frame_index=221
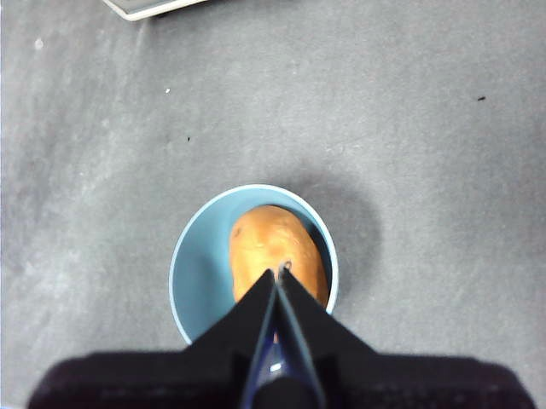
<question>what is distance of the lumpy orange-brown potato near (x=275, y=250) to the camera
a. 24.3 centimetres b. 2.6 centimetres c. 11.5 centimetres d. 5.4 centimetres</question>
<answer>a</answer>
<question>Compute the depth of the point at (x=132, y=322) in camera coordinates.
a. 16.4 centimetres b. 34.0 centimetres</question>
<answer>b</answer>
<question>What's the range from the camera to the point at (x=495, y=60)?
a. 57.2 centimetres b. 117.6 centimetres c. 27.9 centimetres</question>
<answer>c</answer>
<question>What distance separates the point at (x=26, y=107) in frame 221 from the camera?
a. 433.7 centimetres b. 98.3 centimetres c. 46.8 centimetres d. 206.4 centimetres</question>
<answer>c</answer>
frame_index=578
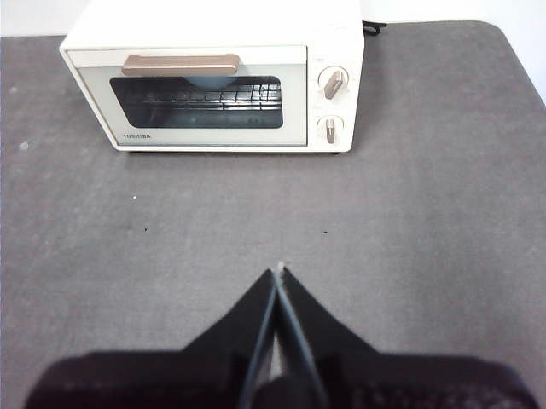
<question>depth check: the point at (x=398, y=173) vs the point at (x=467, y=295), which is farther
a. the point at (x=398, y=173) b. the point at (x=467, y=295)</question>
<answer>a</answer>
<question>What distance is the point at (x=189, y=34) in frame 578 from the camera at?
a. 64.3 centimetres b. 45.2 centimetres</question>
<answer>b</answer>
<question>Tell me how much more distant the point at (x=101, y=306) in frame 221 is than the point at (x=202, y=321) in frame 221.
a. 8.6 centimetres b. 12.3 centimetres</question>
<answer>a</answer>
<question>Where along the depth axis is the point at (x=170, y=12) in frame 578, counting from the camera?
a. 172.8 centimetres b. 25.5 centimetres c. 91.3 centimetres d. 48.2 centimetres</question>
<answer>d</answer>
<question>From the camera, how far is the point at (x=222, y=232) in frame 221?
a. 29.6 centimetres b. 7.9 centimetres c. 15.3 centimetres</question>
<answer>a</answer>
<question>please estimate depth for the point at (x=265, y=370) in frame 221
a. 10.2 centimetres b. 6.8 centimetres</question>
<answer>a</answer>
